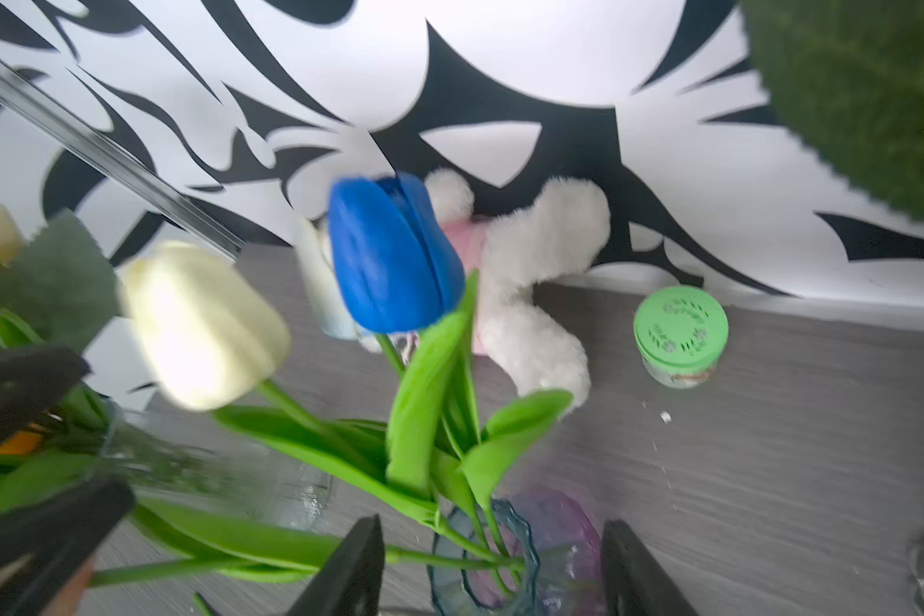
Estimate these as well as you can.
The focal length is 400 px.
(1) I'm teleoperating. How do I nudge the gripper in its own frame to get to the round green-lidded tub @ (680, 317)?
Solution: right by 0.135 m, then down by 0.056 m, then forward by 0.218 m
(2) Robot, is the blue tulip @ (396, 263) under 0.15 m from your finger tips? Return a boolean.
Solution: true
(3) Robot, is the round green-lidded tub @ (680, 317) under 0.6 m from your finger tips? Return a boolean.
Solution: true
